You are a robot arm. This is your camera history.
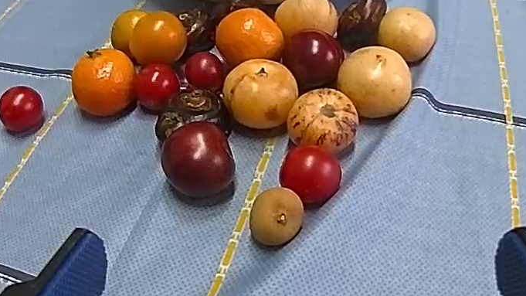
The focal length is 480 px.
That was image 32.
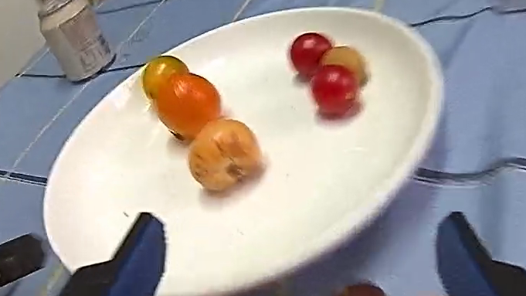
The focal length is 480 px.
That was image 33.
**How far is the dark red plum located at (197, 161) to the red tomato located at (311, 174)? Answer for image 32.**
It's about 5.9 centimetres.

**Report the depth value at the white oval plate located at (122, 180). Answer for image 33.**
About 31.0 centimetres.

